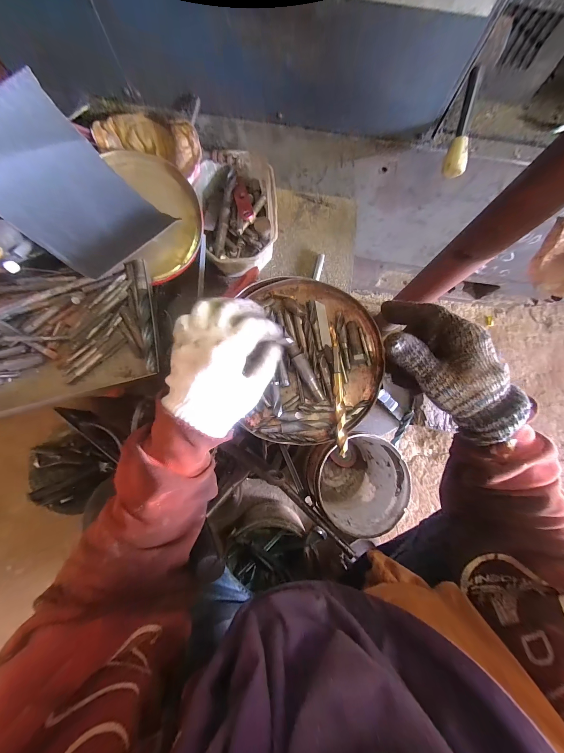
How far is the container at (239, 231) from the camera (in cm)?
40.2
